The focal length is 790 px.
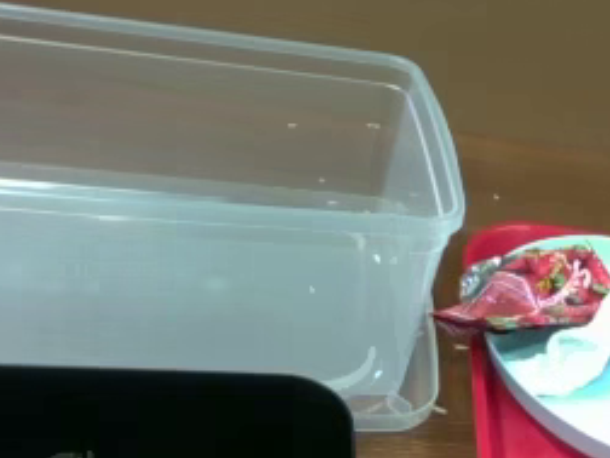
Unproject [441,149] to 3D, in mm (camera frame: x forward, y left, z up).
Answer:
(342, -60, 35)

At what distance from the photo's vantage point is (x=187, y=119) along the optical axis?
476 millimetres

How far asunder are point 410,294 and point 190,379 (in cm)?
9.3

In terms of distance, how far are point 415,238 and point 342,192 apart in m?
0.190

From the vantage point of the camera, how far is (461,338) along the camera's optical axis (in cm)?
39.4

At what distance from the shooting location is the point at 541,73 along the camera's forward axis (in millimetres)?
588

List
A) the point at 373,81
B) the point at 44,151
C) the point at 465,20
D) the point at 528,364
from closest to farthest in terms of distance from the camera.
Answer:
the point at 528,364 < the point at 373,81 < the point at 44,151 < the point at 465,20

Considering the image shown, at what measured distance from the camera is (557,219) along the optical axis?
510 millimetres

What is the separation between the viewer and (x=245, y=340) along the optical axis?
0.361 meters

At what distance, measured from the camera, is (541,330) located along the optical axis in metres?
0.382

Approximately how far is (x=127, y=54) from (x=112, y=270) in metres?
0.165

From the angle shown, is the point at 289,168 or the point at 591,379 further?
the point at 289,168

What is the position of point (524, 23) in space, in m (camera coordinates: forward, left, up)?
(0.571, -0.163, 0.155)

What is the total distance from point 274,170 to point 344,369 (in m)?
0.164

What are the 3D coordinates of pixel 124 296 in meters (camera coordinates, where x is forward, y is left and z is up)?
(0.353, 0.072, -0.028)

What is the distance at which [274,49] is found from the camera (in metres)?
0.440

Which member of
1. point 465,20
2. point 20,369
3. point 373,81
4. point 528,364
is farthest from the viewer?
point 465,20

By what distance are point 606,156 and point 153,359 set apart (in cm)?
41.0

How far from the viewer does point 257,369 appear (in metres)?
0.357

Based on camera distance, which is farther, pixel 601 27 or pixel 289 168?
pixel 601 27

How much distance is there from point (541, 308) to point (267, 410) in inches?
5.87

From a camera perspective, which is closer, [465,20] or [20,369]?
[20,369]

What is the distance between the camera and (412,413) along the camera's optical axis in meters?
0.340
